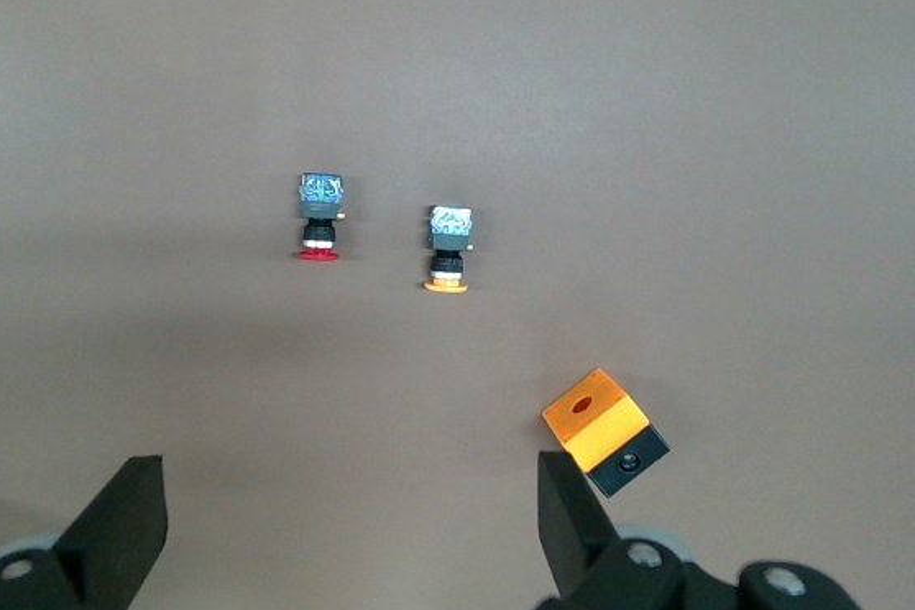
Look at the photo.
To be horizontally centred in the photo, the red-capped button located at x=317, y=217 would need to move right.
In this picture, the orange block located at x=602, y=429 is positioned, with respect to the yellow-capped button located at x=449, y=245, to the right.
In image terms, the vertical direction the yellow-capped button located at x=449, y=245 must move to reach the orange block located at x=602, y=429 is down.
